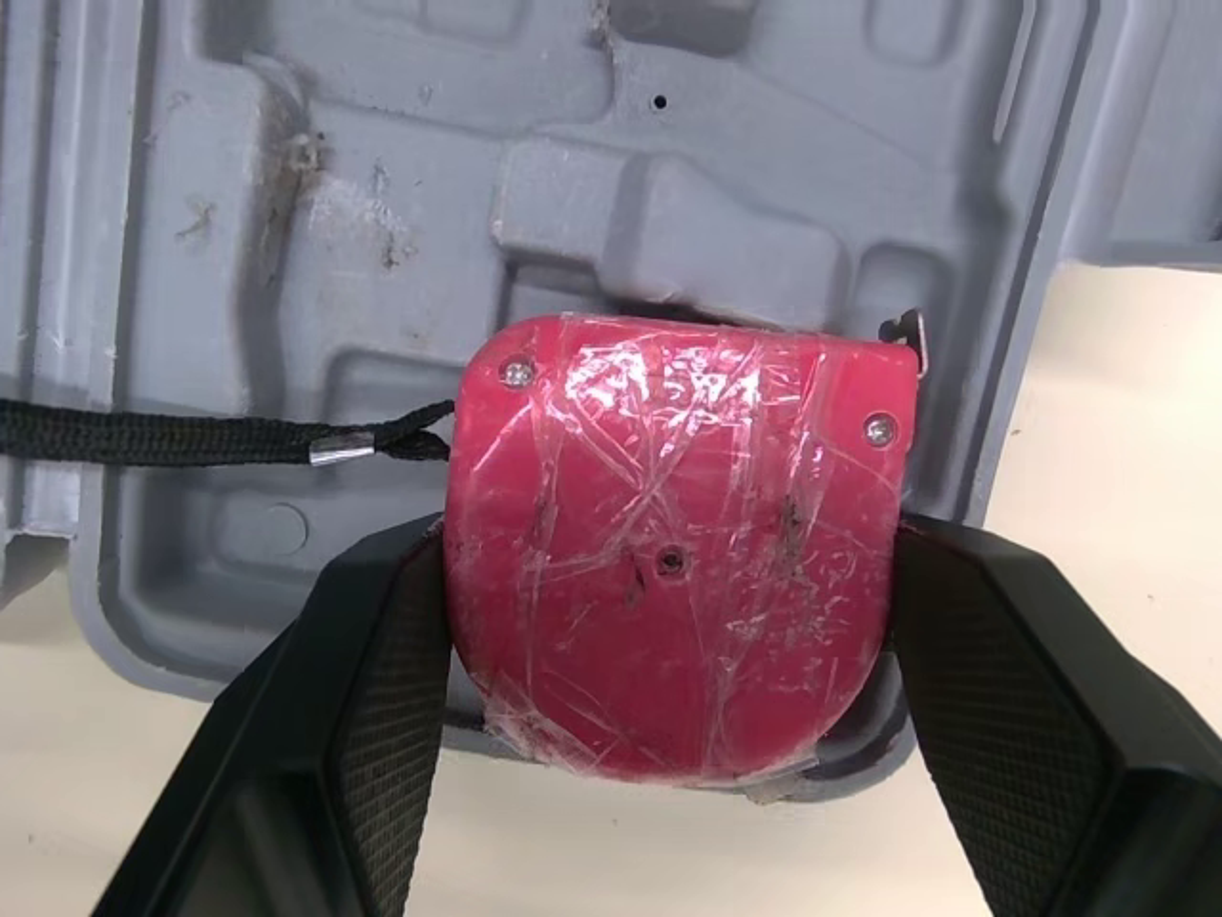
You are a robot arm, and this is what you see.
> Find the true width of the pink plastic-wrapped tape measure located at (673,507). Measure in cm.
5.4 cm
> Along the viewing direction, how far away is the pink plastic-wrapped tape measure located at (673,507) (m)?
0.088 m
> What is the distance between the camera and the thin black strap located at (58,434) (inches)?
3.6 in
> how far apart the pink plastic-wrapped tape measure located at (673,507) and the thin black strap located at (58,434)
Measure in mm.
77 mm
